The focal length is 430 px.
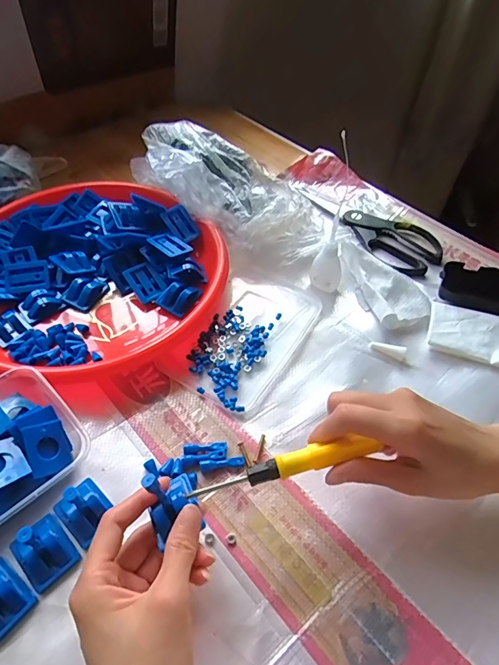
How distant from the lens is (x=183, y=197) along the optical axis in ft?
1.727

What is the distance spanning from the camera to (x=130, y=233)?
48.5 centimetres

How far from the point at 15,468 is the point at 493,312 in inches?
18.88

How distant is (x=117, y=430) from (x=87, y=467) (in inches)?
1.52

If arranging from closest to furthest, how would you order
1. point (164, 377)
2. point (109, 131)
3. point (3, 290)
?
point (164, 377) → point (3, 290) → point (109, 131)

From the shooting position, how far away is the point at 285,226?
0.512m

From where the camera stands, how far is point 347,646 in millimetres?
283

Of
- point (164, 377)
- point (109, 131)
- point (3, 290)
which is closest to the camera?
point (164, 377)

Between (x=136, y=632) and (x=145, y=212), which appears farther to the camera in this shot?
(x=145, y=212)

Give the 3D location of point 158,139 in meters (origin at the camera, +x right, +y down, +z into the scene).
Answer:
(-0.119, -0.253, 0.559)

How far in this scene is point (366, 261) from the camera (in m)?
0.498

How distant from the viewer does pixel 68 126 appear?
2.305 feet

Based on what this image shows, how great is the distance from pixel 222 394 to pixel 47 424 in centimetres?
15.0

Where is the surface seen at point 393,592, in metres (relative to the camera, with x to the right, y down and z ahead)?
(0.102, 0.184, 0.302)

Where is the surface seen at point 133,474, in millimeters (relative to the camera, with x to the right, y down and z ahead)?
(-97, 118, 354)

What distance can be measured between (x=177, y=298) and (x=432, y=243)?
0.333 meters

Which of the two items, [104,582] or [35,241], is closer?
[104,582]

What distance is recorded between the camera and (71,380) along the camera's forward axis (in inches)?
15.77

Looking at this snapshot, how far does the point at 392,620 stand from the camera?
292 millimetres

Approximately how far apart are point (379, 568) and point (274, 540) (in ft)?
0.257

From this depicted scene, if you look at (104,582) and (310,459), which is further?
(310,459)

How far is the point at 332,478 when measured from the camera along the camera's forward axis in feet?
0.990

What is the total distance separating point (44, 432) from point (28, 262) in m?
0.220
